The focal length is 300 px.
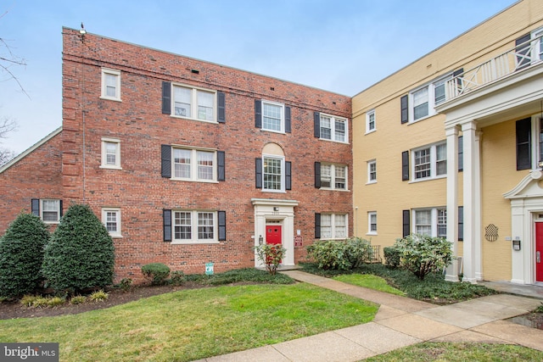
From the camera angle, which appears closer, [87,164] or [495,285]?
[495,285]

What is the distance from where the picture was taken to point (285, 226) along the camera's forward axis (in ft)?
48.1

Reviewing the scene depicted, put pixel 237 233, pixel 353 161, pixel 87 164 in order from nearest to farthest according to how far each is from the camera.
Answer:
pixel 87 164
pixel 237 233
pixel 353 161

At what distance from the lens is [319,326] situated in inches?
226

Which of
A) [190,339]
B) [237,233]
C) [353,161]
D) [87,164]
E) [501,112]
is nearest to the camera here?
[190,339]

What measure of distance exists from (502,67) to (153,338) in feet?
39.8

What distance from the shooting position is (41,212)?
13570 mm

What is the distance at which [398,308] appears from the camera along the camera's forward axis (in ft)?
23.3

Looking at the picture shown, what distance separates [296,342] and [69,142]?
10.6 meters

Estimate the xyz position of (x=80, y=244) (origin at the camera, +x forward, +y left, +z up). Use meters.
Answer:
(9.44, 5.98, -1.99)

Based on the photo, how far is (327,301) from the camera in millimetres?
7594

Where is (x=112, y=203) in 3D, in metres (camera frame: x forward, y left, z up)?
(11.45, 6.04, -0.84)

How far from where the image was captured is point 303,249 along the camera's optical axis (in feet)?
49.3

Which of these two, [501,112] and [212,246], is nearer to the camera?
[501,112]

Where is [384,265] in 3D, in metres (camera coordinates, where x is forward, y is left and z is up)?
(13.30, -4.99, -3.74)

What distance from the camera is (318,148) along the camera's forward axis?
631 inches

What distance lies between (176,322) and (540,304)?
27.4 feet

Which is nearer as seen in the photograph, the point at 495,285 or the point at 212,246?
the point at 495,285

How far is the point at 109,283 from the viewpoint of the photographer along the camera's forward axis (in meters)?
9.84

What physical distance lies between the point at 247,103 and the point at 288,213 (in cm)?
565

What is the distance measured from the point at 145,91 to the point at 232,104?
3.75m

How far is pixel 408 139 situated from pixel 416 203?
289 cm

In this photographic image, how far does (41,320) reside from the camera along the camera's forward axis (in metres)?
6.98
